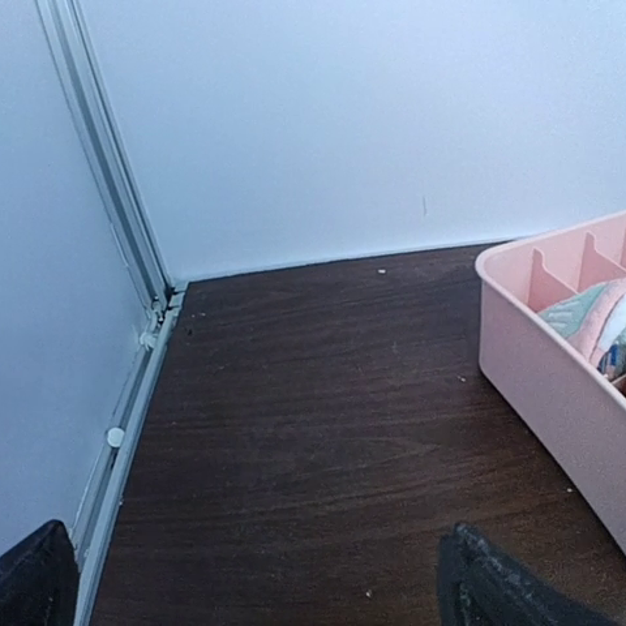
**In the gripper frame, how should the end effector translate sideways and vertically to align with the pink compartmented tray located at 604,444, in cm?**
Move 17 cm to the right and 3 cm down.

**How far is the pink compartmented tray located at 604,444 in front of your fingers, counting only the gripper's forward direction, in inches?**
Approx. 2 in.

